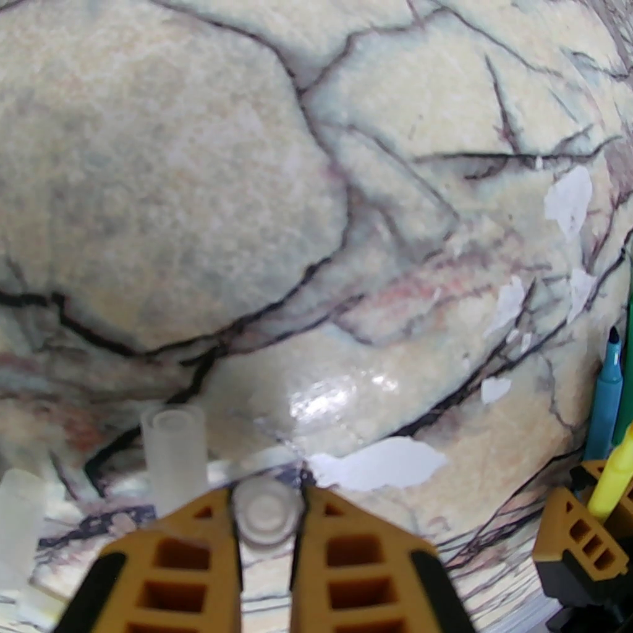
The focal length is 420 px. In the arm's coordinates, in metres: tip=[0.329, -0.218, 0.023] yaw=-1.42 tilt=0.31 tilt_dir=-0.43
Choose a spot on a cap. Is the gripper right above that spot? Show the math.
Cap: at (267, 509)
Spot straight below the gripper: (234, 460)
Error right in the image ≈ 0.002 m
Error up in the image ≈ 0.008 m, after correcting for the viewing angle (in raw pixels, the point is below the landing spot)
Image right, in the arm's axes = (cos(yaw), sin(yaw)) = (cos(-1.42), sin(-1.42)) = (0.150, -0.989)
Image up, in the arm's axes = (-sin(yaw), cos(yaw)) = (0.989, 0.150)
Move = error right × image right + error up × image up = 0.002 × (0.150, -0.989) + 0.008 × (0.989, 0.150) = (0.008, -0.001) m
Goal = tip + move = (0.329, -0.218) + (0.008, -0.001) = (0.337, -0.219) m
Distance to move = √(0.008² + (-0.001)²) = 0.008 m
Lined up (within 0.02 m)? 0.008 < 0.02, so yes
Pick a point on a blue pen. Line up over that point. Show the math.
Blue pen: at (597, 451)
Spot straight below the gripper: (234, 460)
Error right in the image ≈ 0.183 m
Error up in the image ≈ -0.038 m, after correcting for the viewing angle (in raw pixels, the point is above the landing spot)
Image right, in the arm's axes = (cos(yaw), sin(yaw)) = (cos(-1.42), sin(-1.42)) = (0.150, -0.989)
Image up, in the arm's axes = (-sin(yaw), cos(yaw)) = (0.989, 0.150)
Move = error right × image right + error up × image up = 0.183 × (0.150, -0.989) + (-0.038) × (0.989, 0.150) = (-0.010, -0.187) m
Goal = tip + move = (0.329, -0.218) + (-0.010, -0.187) = (0.319, -0.405) m
Distance to move = √((-0.010)² + (-0.187)²) = 0.187 m
Lined up to begin with (within 0.02 m)? 0.187 ≥ 0.02, so no
